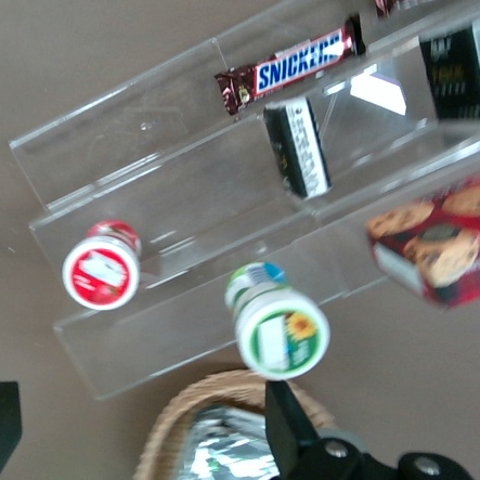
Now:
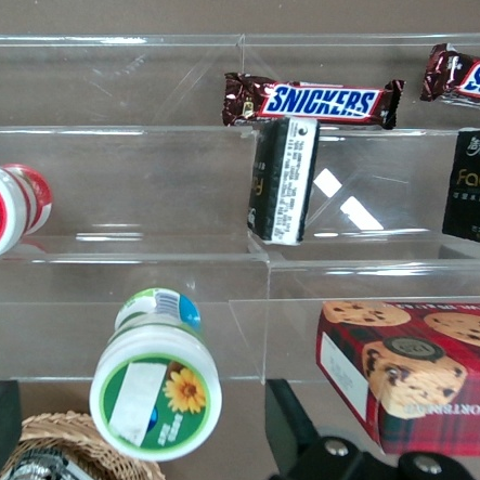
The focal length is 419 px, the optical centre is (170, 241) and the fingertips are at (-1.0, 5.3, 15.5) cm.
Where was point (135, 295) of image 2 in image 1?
[232, 277]
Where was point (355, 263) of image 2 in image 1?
[378, 184]
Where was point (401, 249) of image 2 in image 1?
[410, 151]
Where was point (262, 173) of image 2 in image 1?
[282, 151]
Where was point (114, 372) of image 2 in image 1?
[251, 334]
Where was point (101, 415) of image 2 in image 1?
[255, 361]
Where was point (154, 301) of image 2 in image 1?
[248, 276]
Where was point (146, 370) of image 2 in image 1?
[270, 324]
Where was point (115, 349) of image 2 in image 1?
[244, 320]
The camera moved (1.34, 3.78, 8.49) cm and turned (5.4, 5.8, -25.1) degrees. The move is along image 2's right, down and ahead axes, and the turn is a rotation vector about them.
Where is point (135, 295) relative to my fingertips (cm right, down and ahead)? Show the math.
In image 1: (232, 277)
Lens distortion: small
Without the rotation = (232, 277) rotated by (-5.4, -5.8, 25.1) degrees = (161, 330)
Disparity in y = 330 - 295 = 35 px
Pixels from centre = 330 - 241 = 89 px
Depth = (focal length * move down - pixels from centre * move ahead) / disparity = (419 * 3.78 - 89 * 8.49) / 35 = (1583.82 - 755.61) / 35 = 828.21 / 35 = 23.7 cm
Right of the camera = (x - centre x) * depth / focal length = (135 - 170) * 23.7 / 419 = -2.0 cm
Down from the camera = (y - centre y) * depth / focal length = (295 - 241) * 23.7 / 419 = 3.1 cm
Offset = (right, down, depth) - fingertips = (-2.0, 3.1, 23.7) - (-1.0, 5.3, 15.5) = (-1.0, -2.2, 8.2) cm
Between the fingers? no
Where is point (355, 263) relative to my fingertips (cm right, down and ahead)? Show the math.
In image 1: (378, 184)
Lens distortion: small
Without the rotation = (378, 184) rotated by (-5.4, -5.8, 25.1) degrees = (325, 305)
Disparity in y = 305 - 263 = 42 px
Pixels from centre = 305 - 241 = 64 px
Depth = (focal length * move down - pixels from centre * move ahead) / disparity = (419 * 3.78 - 64 * 8.49) / 42 = (1583.82 - 543.36) / 42 = 1040.46 / 42 = 24.8 cm
Right of the camera = (x - centre x) * depth / focal length = (355 - 170) * 24.8 / 419 = 10.9 cm
Down from the camera = (y - centre y) * depth / focal length = (263 - 241) * 24.8 / 419 = 1.3 cm
Offset = (right, down, depth) - fingertips = (10.9, 1.3, 24.8) - (-1.0, 5.3, 15.5) = (11.9, -4.0, 9.3) cm
Between the fingers? no
